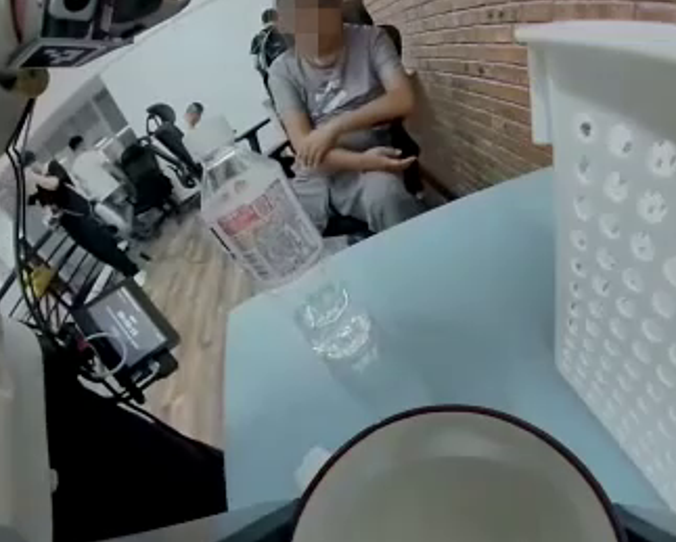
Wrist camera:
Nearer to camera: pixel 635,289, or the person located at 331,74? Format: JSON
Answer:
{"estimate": "pixel 635,289"}
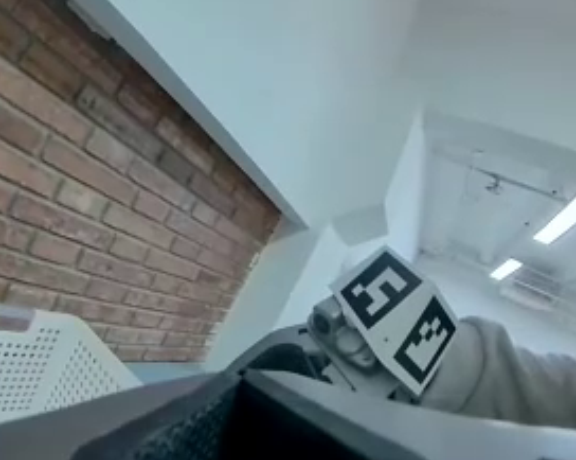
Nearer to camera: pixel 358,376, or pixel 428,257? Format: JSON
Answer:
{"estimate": "pixel 358,376"}
